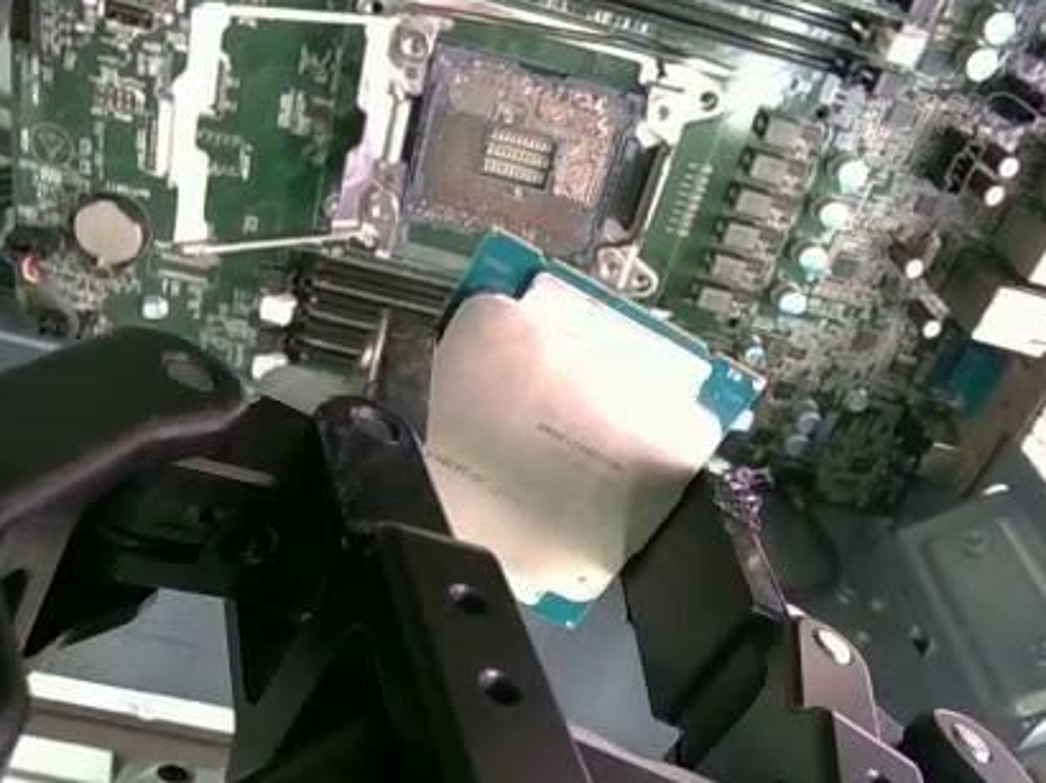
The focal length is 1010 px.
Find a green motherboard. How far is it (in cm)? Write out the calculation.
Position in the image: (753, 105)
Opposite edges: (16, 200), (1029, 200)
Apparent span = 1029 - 16 = 1013 px
True span ≈ 29.8 cm
Distance from the camera = focal length * true span / apparent span = 1010 * 29.8 / 1013 = 29.7 cm
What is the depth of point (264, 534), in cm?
10.9
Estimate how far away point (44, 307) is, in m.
0.32
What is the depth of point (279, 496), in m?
0.11
